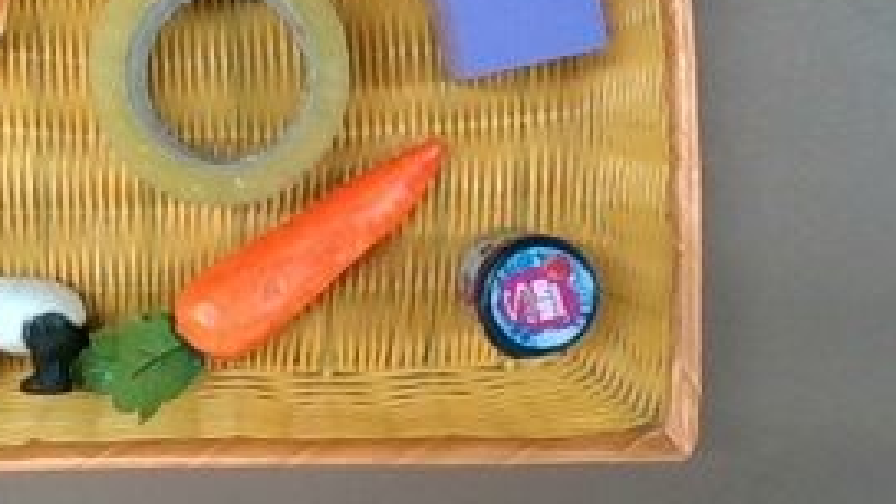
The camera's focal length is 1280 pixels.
Q: Imagine wiping the image blank with a sideways stroke beginning at the right border. Does the orange toy carrot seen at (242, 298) vanish ahead of the centre point?
Options: no | yes
A: no
Q: Which half of a non-mirrored copy of this photo contains the orange toy carrot, left or right?
Options: left | right
A: left
